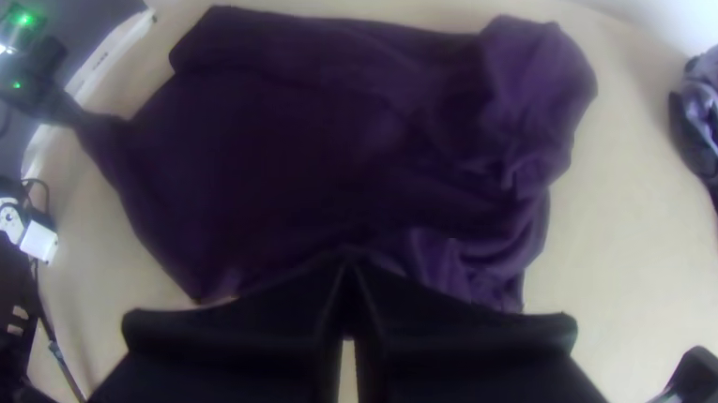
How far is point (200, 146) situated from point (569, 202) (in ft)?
1.156

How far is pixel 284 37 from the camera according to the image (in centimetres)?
33.8

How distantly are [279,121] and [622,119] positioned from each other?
0.348 m

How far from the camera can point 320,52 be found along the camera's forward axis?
31.1 centimetres

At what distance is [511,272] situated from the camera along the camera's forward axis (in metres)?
0.193

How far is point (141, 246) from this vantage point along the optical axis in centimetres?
28.9

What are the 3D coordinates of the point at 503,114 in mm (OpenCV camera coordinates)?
(107, -63, 215)

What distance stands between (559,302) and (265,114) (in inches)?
12.49

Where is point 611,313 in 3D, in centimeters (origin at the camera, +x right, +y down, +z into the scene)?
(18.4, 8.5, 17.1)

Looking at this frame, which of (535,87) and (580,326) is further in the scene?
(535,87)

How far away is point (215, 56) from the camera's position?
374mm

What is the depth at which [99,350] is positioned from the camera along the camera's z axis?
244 mm

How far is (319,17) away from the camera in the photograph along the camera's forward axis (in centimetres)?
38.9

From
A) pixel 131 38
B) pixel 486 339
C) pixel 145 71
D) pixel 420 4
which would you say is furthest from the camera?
pixel 131 38

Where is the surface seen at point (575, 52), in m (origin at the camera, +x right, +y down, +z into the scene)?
(0.195, -0.130, 0.216)

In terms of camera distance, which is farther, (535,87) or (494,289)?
(535,87)

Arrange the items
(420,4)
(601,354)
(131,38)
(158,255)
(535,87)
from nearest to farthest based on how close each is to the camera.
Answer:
(601,354)
(535,87)
(158,255)
(420,4)
(131,38)

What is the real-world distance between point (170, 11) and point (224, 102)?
1.752 ft

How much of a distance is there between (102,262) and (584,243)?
0.488m

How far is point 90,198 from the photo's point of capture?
35.1cm

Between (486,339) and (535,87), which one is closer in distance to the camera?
(486,339)

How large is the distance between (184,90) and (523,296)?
0.456m

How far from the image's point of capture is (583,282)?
18.7 cm
